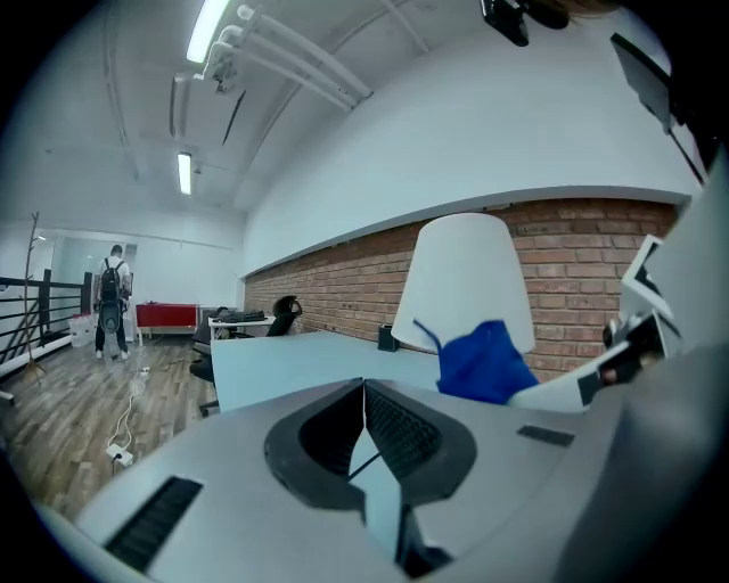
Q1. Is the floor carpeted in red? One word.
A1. No

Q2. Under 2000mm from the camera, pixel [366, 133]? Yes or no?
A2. Yes

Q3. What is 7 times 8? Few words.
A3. It's 56.

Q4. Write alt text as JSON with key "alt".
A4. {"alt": "Fisheye view from a gripper over a pale table with a blue cloth and a white lampshade-like object, with a brick wall behind and a person standing far off."}

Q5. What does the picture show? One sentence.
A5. A gripper's fisheye camera looks across a pale table with a white tapered object and a blue cloth, in a white room with a brick wall strip, wooden floor and a person in the distance.

